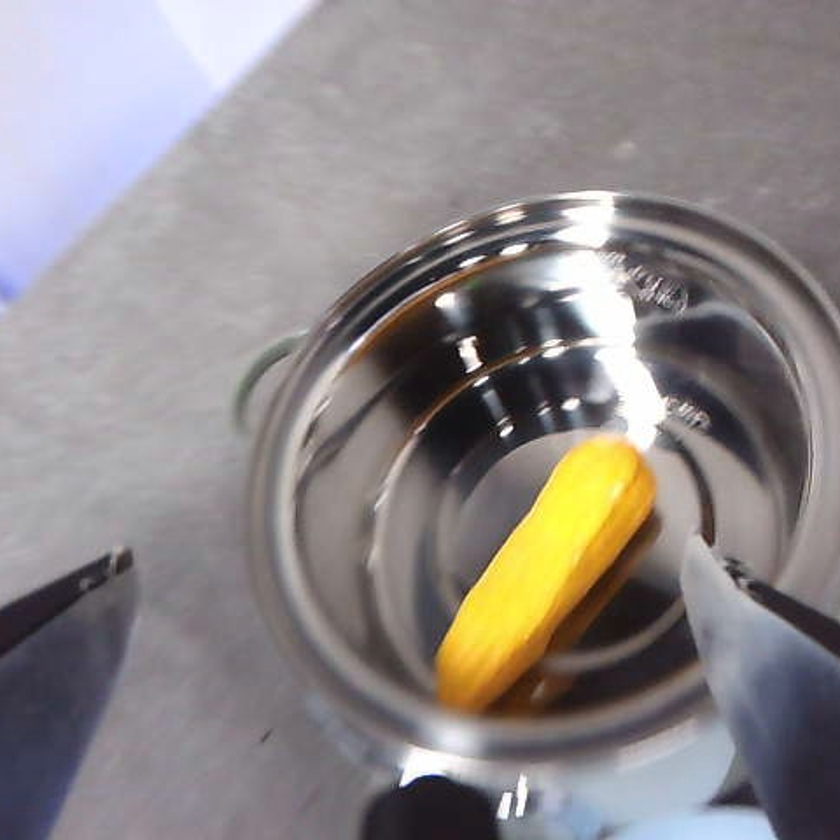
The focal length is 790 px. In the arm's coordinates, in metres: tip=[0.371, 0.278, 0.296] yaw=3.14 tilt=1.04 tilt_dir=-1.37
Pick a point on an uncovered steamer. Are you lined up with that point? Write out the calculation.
Uncovered steamer: pixel (370, 700)
Where the gripper would land if it went straight down: (580, 801)
Gap right in the picture ≈ -0.065 m
Gap up in the picture ≈ 0.033 m
Picture right, in the arm's axes = (cos(yaw), sin(yaw)) = (cos(3.14), sin(3.14)) = (-1.000, 0.002)
Picture up, in the arm's axes = (-sin(yaw), cos(yaw)) = (-0.002, -1.000)
Move = gap right × picture right + gap up × picture up = -0.065 × (-1.000, 0.002) + 0.033 × (-0.002, -1.000) = (0.065, -0.033) m
New position = tip + move = (0.371, 0.278) + (0.065, -0.033) = (0.436, 0.245) m
Length of the move = √(0.065² + (-0.033)²) = 0.073 m
Lined up (within 0.02 m)? 0.073 ≥ 0.02, so no
